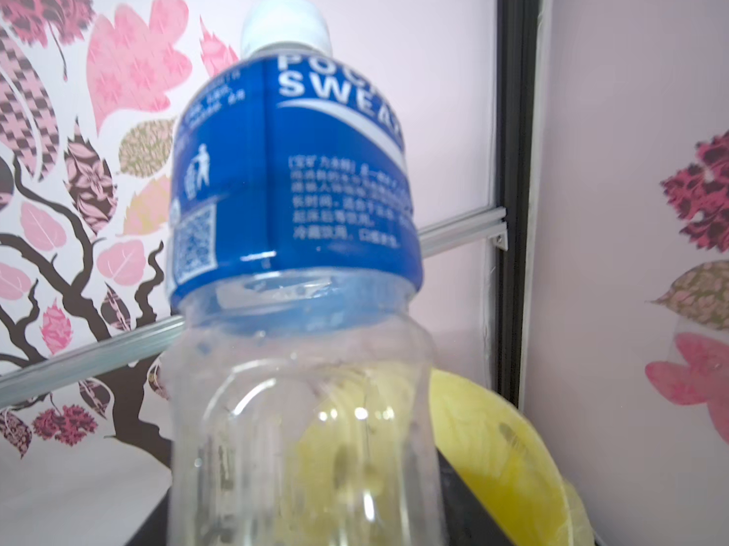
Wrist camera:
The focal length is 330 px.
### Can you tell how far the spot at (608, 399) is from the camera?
0.467 meters

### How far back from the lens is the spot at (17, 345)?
0.379 meters

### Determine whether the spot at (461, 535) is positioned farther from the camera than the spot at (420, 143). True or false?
false

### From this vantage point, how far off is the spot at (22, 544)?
0.509 meters

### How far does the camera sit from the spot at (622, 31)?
0.319 meters

